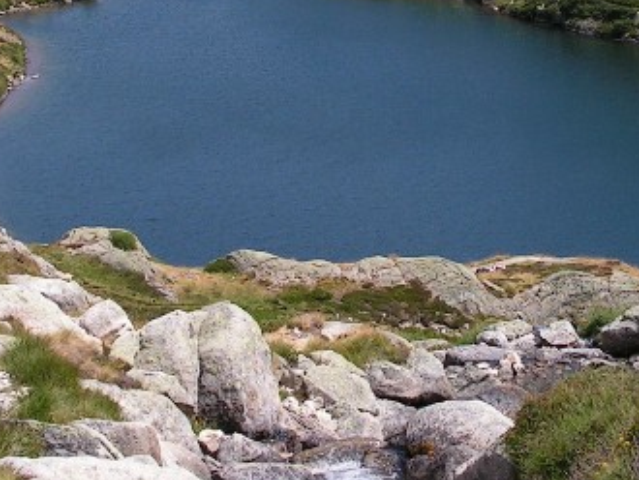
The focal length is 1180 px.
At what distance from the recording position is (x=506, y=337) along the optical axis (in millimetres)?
44230

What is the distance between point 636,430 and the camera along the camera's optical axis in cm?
2041

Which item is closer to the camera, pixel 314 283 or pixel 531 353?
pixel 531 353

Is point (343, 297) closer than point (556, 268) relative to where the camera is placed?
Yes

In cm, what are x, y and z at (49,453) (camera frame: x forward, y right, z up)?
(1697, -371, -293)

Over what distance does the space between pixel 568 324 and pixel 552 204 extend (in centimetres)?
3401

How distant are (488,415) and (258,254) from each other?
32.5 meters

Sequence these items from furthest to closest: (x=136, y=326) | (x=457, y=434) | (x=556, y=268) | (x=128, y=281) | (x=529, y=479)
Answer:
1. (x=556, y=268)
2. (x=128, y=281)
3. (x=136, y=326)
4. (x=457, y=434)
5. (x=529, y=479)

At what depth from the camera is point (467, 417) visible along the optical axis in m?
27.9

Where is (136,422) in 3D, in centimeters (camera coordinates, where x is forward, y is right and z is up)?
(1988, -296, -296)

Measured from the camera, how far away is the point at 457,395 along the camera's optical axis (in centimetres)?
3584

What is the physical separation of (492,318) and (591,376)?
27711mm

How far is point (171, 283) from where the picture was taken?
170ft

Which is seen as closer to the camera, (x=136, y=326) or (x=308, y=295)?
(x=136, y=326)

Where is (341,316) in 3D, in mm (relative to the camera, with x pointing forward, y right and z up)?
(49239, 959, -3126)

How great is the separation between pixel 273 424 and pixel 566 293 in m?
28.6

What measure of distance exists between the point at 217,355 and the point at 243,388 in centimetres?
99

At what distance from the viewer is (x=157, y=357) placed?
27497 millimetres

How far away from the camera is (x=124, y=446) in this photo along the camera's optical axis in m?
18.7

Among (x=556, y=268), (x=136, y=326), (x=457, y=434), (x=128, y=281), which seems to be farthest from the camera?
(x=556, y=268)

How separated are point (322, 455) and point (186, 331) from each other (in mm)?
4579

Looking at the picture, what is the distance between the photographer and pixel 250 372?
2854cm

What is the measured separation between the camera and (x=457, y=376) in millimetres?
38564
